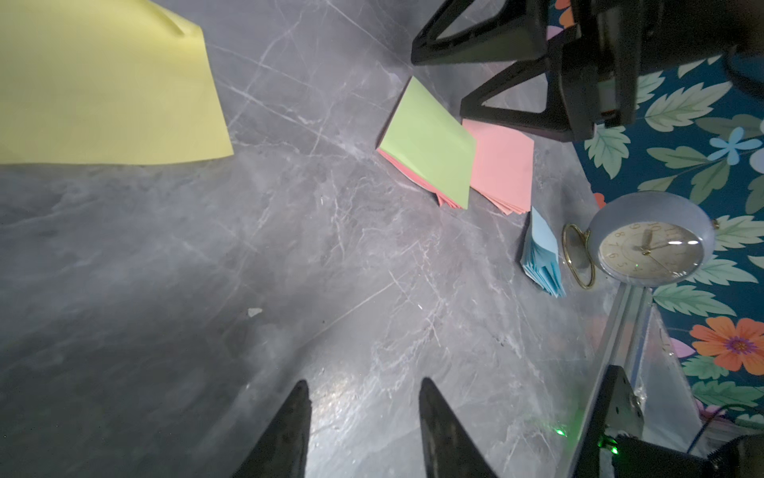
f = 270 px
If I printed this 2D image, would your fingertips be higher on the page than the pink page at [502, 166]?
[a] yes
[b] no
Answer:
b
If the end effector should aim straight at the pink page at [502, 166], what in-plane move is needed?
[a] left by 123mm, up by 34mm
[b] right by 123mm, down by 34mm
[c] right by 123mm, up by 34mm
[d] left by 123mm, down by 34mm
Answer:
c
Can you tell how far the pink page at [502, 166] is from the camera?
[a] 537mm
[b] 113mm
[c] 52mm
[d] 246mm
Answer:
d
